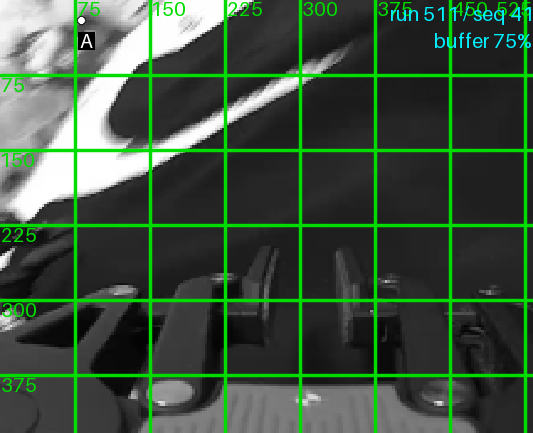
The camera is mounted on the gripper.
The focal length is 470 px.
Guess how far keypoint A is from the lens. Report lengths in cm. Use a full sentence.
Keypoint A sits 120.5 centimetres from the camera.
